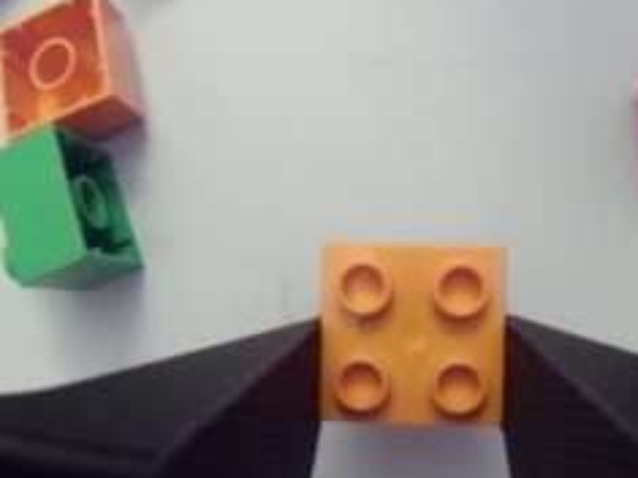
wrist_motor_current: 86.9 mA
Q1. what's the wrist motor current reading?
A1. The wrist motor current reads 86.9 mA.

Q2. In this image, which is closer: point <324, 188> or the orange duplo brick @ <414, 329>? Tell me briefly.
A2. It's the orange duplo brick @ <414, 329>.

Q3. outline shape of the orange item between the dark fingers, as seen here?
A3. roughly square

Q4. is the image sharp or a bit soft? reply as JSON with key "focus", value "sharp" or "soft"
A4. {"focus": "soft"}

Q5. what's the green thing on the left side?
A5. toy building brick

